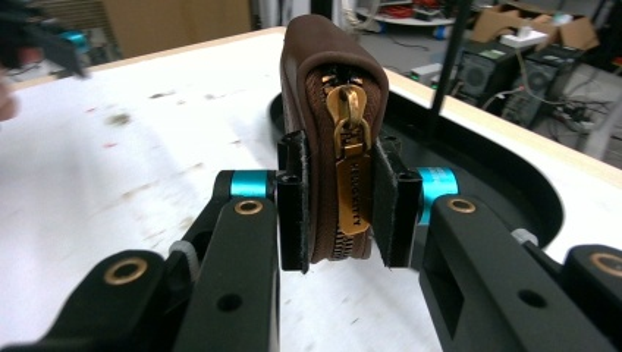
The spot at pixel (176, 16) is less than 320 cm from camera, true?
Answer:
Yes
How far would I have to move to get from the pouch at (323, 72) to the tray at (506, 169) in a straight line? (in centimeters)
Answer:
25.9
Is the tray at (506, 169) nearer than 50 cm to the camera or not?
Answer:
Yes
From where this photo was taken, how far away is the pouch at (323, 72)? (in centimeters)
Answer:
10.2
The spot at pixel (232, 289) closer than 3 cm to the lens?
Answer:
No
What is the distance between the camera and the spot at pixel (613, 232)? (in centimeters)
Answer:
25.4
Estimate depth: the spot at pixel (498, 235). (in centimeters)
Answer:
6.5
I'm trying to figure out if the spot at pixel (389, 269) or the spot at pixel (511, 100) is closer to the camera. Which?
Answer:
spot at pixel (389, 269)
